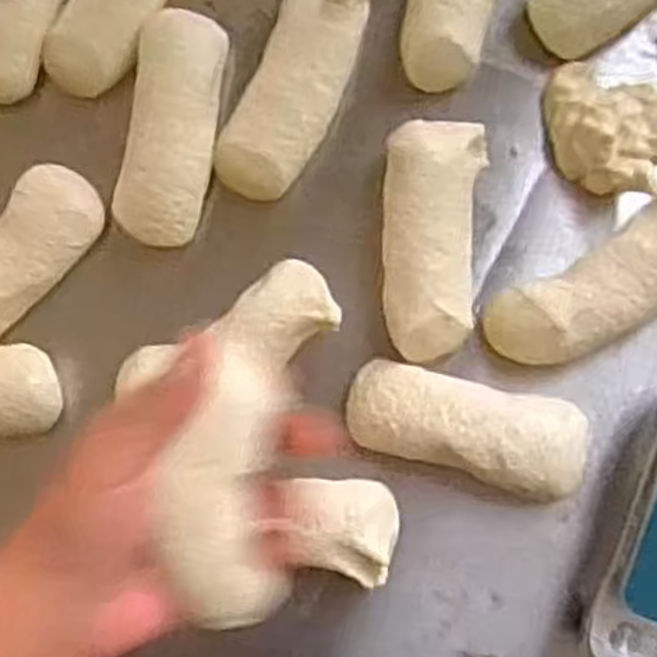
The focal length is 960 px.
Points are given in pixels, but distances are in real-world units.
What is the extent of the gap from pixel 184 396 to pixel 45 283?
0.149 meters

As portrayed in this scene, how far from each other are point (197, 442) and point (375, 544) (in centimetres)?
12.9

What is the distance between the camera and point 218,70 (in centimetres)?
44.9

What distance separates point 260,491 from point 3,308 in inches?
6.90

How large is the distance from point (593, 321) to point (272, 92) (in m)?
0.180

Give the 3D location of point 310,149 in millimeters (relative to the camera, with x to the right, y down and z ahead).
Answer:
(-9, -85, 453)

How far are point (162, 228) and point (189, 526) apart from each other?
0.171 meters

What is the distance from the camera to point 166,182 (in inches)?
17.72

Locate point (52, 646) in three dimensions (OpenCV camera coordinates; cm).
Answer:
(-9.3, 10.7, 31.7)

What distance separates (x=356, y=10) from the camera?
17.48 inches

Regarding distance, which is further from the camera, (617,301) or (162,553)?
(617,301)

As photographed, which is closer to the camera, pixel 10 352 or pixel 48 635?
pixel 48 635

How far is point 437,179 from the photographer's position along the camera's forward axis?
0.436 metres

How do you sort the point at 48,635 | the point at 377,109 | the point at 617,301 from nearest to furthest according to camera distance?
1. the point at 48,635
2. the point at 617,301
3. the point at 377,109

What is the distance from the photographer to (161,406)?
1.073 feet

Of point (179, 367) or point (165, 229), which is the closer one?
point (179, 367)

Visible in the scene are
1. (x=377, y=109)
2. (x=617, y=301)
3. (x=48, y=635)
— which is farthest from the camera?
(x=377, y=109)

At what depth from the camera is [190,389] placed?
32.8 cm

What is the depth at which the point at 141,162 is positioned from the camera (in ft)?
1.477

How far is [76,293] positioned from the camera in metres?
0.498

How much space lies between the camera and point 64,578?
0.320 m

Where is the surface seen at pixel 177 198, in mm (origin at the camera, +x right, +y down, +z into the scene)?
(-72, -62, 451)

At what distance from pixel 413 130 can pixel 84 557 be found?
0.778 ft
